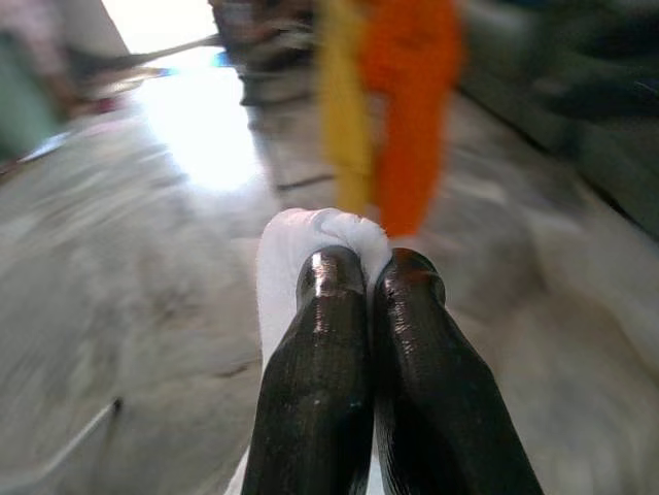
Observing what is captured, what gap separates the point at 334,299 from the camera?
7.0cm

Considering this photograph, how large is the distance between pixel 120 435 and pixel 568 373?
1.017m

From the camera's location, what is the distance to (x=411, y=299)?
70 millimetres

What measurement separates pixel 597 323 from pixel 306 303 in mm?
1110

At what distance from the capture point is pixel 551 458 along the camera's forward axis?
2.804 feet

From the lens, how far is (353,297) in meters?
0.072

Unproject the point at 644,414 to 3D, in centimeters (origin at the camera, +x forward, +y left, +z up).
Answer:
(87.2, -65.1, -34.6)

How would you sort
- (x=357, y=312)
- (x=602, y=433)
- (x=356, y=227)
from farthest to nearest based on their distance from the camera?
1. (x=602, y=433)
2. (x=356, y=227)
3. (x=357, y=312)

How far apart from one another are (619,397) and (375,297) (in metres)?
1.057

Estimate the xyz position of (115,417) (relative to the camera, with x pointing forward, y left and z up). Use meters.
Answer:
(0.981, 0.511, -0.398)

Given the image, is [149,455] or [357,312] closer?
[357,312]

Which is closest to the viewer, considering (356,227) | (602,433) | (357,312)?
(357,312)

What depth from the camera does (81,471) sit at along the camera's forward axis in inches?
35.77

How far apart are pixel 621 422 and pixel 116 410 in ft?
3.683

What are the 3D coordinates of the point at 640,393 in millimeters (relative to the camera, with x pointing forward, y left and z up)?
(888, -657, -308)

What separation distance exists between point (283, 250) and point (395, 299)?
4.3 centimetres

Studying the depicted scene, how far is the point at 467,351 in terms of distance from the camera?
6.3 centimetres

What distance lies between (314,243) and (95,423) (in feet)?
3.662

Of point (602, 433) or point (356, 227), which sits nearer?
point (356, 227)

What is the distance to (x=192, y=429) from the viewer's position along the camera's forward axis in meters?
0.939

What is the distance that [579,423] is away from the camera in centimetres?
87.5

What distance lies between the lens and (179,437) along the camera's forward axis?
3.052 feet

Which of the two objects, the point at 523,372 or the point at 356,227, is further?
the point at 523,372
